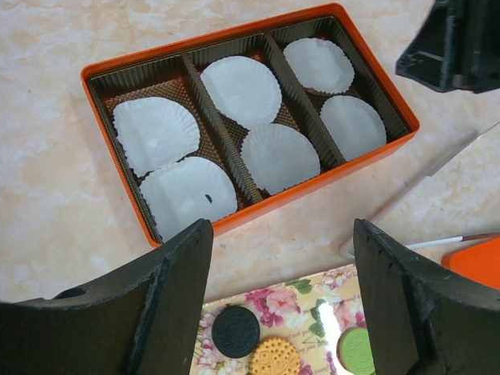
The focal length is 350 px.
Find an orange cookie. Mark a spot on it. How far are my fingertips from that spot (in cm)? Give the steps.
Where the fingertips would meet: pixel (282, 228), depth ≈ 14.9 cm
Orange cookie: pixel (277, 353), depth ≈ 32.7 cm
Ahead = object depth - fingertip depth = 32.7 - 14.9 = 17.8 cm
Right of the fingertips ≈ -0.4 cm
Down from the fingertips ≈ 14.2 cm
Distance = √(ahead² + right² + down²) = √(17.8² + (-0.4)² + 14.2²) = 22.8 cm
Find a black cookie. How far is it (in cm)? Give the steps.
Location: (235, 331)
Opposite edges: (212, 332), (259, 332)
Size in pixels = 259 - 212 = 47 px
Actual size ≈ 4.4 cm
Distance from the camera = focal length · actual size / size in pixels = 350 · 4.4 / 47 = 32.8 cm
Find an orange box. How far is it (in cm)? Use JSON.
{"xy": [157, 71], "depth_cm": 38.9}
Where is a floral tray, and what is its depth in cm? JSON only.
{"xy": [307, 309], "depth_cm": 35.8}
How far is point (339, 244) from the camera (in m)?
0.393
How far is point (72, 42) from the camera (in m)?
0.405
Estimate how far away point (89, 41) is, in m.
0.411
